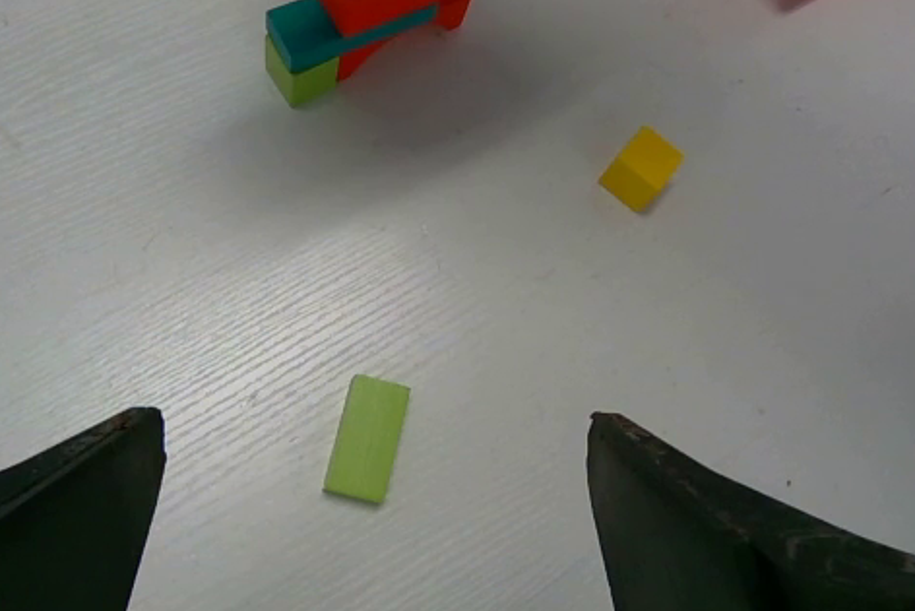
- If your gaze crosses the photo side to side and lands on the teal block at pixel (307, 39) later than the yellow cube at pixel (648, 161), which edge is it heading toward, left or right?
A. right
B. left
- B
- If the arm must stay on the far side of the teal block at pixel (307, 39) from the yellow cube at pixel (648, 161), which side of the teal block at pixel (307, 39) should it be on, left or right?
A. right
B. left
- B
